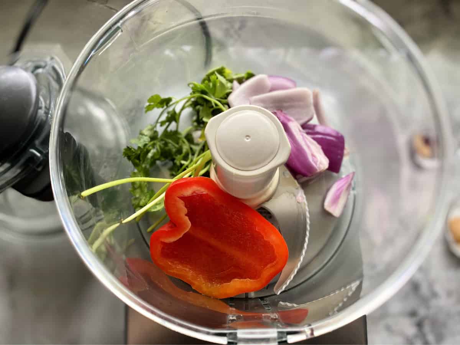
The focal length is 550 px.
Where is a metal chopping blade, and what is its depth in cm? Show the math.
Location: (289, 223)
Edges: (283, 165), (285, 289)
Size in pixels = sqrt((285 - 283)^2 + (289 - 165)^2) = 124 px
Physical size: about 8.5 cm
Depth = focal length * physical size / size in pixels = 550 * 8.5 / 124 = 37.7 cm
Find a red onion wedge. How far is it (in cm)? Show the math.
Location: (302, 149)
Edges: (280, 110), (316, 174)
Size in pixels = sqrt((316 - 280)^2 + (174 - 110)^2) = 73 px
Physical size: about 5.1 cm
Depth = focal length * physical size / size in pixels = 550 * 5.1 / 73 = 38.4 cm
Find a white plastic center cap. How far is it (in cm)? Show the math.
Location: (246, 151)
Edges: (240, 105), (255, 206)
Size in pixels = sqrt((255 - 240)^2 + (206 - 105)^2) = 102 px
Physical size: about 5.9 cm
Depth = focal length * physical size / size in pixels = 550 * 5.9 / 102 = 31.8 cm
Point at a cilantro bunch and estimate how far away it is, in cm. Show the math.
Location: (175, 139)
Edges: (131, 193), (227, 69)
Size in pixels = sqrt((227 - 131)^2 + (193 - 69)^2) = 157 px
Physical size: about 11.4 cm
Depth = focal length * physical size / size in pixels = 550 * 11.4 / 157 = 39.9 cm
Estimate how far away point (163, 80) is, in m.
0.424
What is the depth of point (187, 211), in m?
0.348
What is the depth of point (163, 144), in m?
0.403
